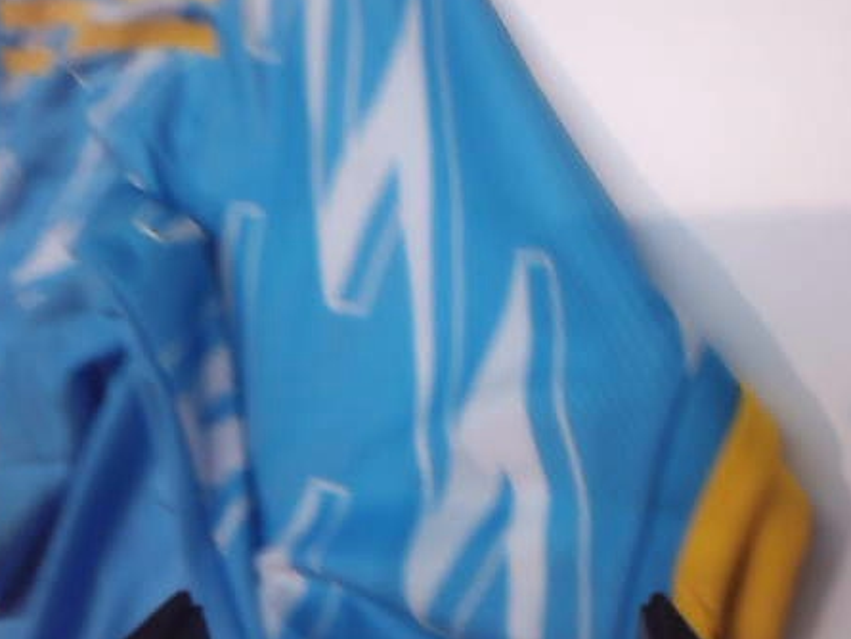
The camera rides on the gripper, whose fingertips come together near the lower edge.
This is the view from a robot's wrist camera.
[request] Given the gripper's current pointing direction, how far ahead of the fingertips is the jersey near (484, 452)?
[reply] Estimated 10.0 cm.
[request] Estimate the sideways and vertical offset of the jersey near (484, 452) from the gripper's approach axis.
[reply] Shift 0.2 cm right and 6.5 cm down.
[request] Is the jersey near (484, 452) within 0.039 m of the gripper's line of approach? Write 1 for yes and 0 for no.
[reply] 0
